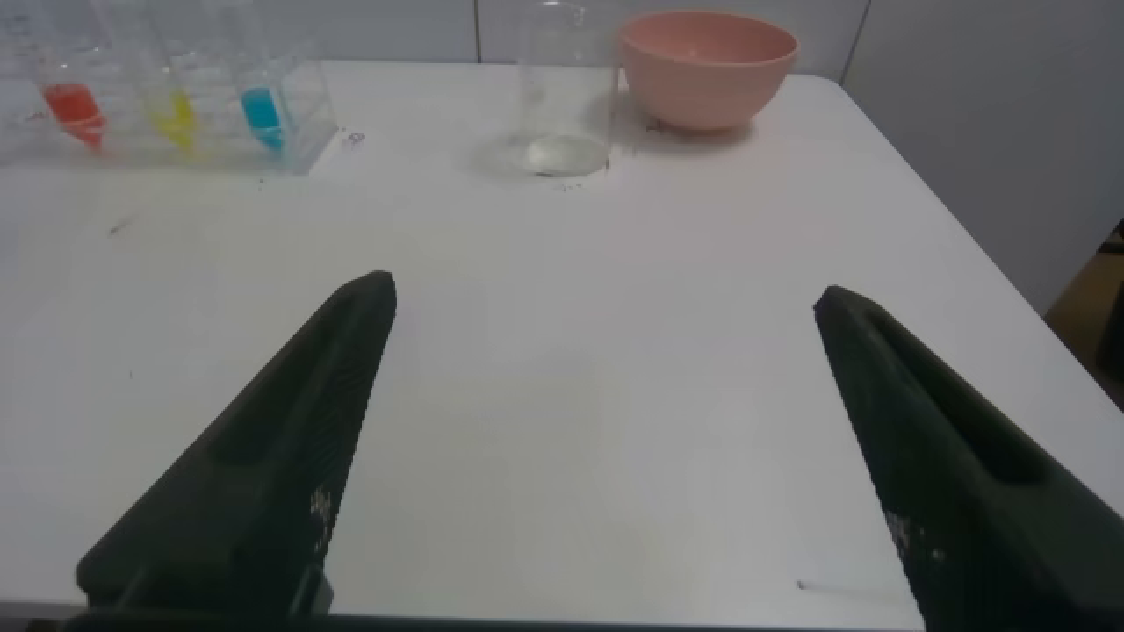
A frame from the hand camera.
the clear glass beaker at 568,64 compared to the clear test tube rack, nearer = clear glass beaker
